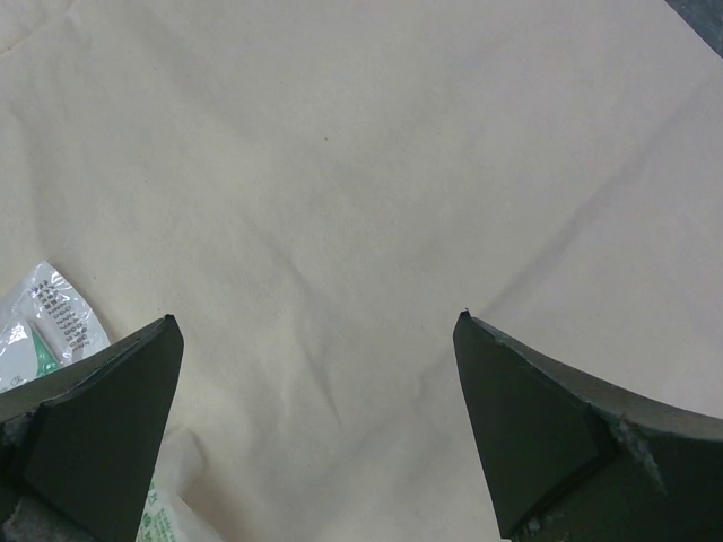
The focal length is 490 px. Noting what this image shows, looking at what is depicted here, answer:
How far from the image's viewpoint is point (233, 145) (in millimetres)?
275

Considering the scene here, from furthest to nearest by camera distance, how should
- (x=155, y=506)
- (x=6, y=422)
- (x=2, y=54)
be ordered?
(x=2, y=54), (x=155, y=506), (x=6, y=422)

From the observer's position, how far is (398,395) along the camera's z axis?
10.81 inches

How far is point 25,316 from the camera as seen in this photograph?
241 millimetres

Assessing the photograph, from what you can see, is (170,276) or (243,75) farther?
(243,75)

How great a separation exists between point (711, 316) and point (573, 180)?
11.9 cm

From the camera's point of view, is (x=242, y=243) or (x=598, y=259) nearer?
(x=242, y=243)

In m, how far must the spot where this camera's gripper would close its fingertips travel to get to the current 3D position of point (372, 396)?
0.135

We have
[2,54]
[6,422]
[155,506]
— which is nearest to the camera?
[6,422]

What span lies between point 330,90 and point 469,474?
0.235 meters

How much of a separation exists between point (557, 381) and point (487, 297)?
198mm

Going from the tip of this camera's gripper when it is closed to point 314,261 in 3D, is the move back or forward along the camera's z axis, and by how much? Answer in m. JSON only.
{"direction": "forward", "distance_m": 0.127}

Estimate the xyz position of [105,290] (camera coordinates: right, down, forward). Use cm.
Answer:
(-13.8, 1.1, 25.3)

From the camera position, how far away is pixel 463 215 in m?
0.295

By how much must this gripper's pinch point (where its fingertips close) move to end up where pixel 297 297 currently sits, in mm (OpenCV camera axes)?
(-22, -2, 122)

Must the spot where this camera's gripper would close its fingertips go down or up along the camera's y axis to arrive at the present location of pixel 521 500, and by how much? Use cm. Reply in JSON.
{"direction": "down", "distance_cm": 3.1}

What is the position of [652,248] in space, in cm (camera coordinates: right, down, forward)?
(17.8, -1.3, 31.4)

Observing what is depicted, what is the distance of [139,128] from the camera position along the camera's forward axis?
267 millimetres

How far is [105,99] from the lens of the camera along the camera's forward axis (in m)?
0.265

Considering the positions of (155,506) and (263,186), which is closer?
(155,506)

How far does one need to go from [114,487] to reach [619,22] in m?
0.381

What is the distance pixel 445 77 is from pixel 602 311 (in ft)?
0.558

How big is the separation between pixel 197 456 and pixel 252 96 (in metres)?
0.204

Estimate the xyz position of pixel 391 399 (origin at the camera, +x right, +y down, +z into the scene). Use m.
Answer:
(0.016, 0.071, 0.274)

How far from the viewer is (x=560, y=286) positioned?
11.82 inches

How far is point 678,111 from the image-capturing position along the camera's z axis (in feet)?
1.082

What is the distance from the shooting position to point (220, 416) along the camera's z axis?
10.06 inches
